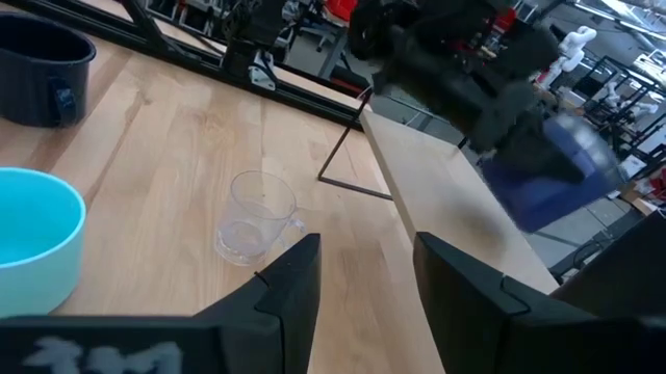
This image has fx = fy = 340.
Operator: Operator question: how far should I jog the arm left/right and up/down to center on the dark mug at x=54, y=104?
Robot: left by 32.0 centimetres, up by 1.4 centimetres
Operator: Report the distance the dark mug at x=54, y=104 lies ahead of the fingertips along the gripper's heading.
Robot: 28.0 centimetres
